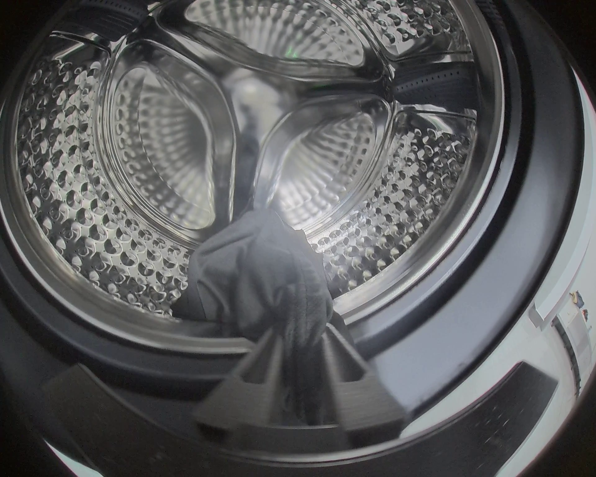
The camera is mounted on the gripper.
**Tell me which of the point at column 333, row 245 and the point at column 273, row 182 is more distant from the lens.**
The point at column 333, row 245

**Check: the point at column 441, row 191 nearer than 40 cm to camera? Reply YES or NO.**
YES

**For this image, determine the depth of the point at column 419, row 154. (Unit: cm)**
Around 21.1 cm

